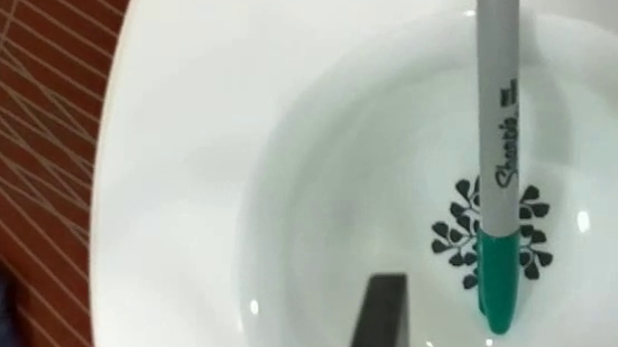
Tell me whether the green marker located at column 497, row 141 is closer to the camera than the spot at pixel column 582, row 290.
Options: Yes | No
Yes
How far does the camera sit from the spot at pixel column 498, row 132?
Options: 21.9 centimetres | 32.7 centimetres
21.9 centimetres
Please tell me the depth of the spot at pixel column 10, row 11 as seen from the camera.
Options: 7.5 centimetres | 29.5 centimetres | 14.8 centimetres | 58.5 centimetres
58.5 centimetres
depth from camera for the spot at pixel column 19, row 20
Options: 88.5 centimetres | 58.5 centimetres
58.5 centimetres
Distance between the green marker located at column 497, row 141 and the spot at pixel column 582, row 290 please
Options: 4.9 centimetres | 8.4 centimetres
8.4 centimetres
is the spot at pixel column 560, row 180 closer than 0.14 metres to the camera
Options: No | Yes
No
